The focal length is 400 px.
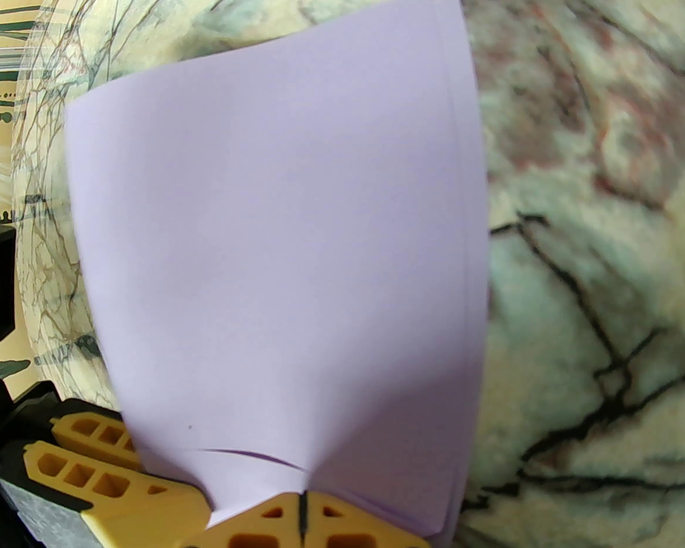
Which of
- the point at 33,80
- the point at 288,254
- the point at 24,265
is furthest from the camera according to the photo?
the point at 24,265

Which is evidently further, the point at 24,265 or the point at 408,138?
the point at 24,265

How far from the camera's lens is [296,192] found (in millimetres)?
74

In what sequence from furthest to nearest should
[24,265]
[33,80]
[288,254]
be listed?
[24,265] → [33,80] → [288,254]

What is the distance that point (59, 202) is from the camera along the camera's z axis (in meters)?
0.20

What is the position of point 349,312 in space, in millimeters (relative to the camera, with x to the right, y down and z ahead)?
(1, 7, 72)

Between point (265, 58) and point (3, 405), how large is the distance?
152 mm

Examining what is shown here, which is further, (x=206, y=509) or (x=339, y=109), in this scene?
(x=206, y=509)

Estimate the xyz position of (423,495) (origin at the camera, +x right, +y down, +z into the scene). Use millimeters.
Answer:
(17, 45, 69)

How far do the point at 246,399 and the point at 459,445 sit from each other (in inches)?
2.01

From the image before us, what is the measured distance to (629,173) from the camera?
0.04 m

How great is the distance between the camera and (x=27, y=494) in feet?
0.23

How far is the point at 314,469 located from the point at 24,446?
3.97 inches

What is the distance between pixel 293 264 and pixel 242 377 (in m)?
0.03

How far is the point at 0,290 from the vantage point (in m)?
0.10

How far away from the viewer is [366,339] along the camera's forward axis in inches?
2.80

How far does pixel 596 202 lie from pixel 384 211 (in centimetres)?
3.5

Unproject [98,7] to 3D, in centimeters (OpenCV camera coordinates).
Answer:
(-13.2, -15.4, 14.6)

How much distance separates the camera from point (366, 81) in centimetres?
6.3

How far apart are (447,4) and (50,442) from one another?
0.555ft

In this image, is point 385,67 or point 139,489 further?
point 139,489

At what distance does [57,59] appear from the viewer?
0.21m

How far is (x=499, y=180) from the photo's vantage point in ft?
0.18
